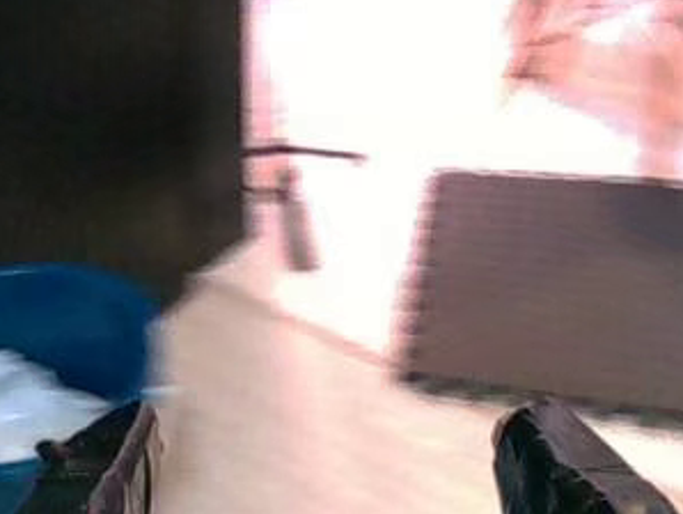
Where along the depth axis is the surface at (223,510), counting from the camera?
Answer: 97.5cm
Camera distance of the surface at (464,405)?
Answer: 112.7cm
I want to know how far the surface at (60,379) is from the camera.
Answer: 94.4cm
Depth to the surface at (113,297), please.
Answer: 85.5cm
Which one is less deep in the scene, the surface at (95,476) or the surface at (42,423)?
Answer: the surface at (95,476)
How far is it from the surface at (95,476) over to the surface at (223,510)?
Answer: 93.1cm
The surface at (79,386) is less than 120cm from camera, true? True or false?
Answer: true
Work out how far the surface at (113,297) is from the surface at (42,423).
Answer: 13.9cm
